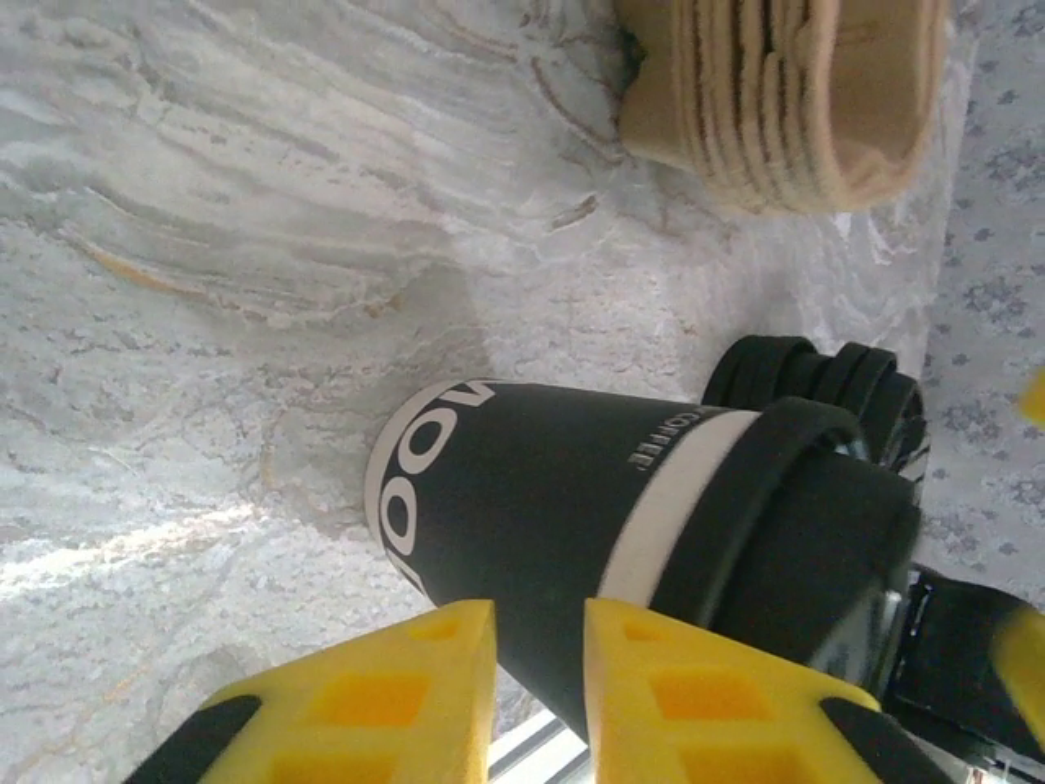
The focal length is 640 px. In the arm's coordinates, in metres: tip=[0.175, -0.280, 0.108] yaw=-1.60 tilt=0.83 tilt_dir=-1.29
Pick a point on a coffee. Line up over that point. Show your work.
Coffee: pixel (555, 523)
Spot straight below the gripper: (260, 475)
Offset right in the image ~ 0.025 m
Offset up in the image ~ 0.003 m
Image right, in the arm's axes = (cos(yaw), sin(yaw)) = (cos(-1.60), sin(-1.60)) = (-0.029, -1.000)
Image up, in the arm's axes = (-sin(yaw), cos(yaw)) = (1.000, -0.029)
Move = offset right * image right + offset up * image up = 0.025 * (-0.029, -1.000) + 0.003 * (1.000, -0.029) = (0.002, -0.025) m
Goal = tip + move = (0.175, -0.280) + (0.002, -0.025) = (0.177, -0.305) m
Distance to move = sqrt(0.002**2 + (-0.025)**2) = 0.025 m
Lined up to begin with (within 0.02 m)? 0.025 >= 0.02, so no
